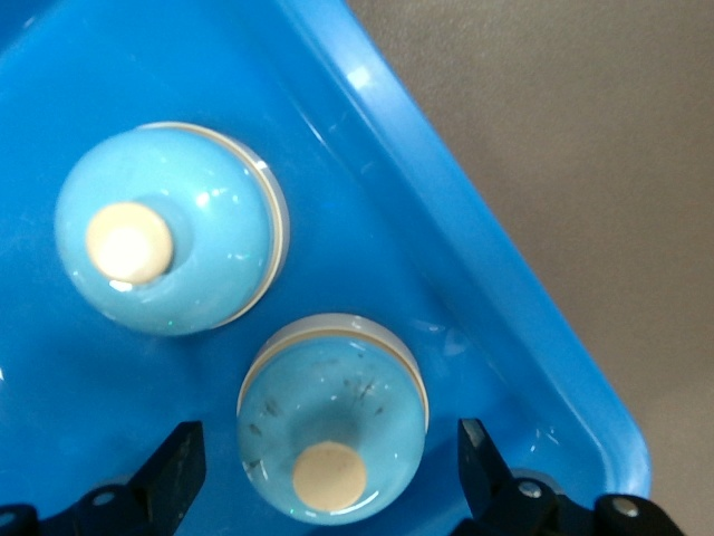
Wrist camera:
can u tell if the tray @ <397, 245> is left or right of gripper right
